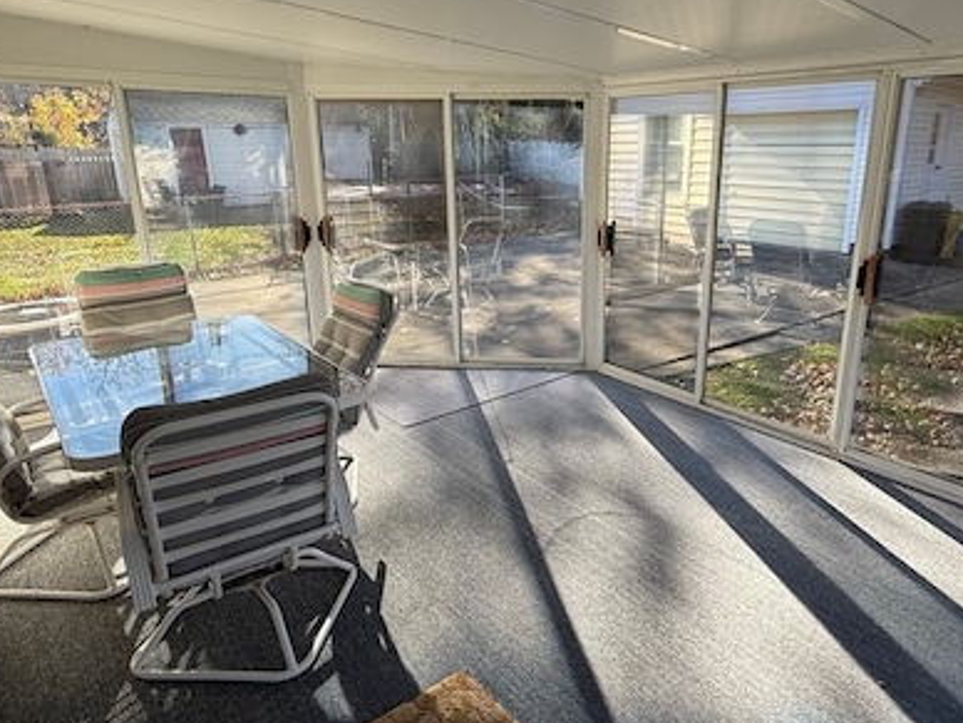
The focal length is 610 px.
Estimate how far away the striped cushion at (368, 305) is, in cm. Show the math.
Edge pixels: (333, 293), (396, 314)
Actual span: about 30.4 cm
Span in pixels = sqrt((396 - 333)^2 + (314 - 293)^2) = 66 px
Distance from the camera = focal length * actual span / span in pixels = 610 * 30.4 / 66 = 281.0 cm
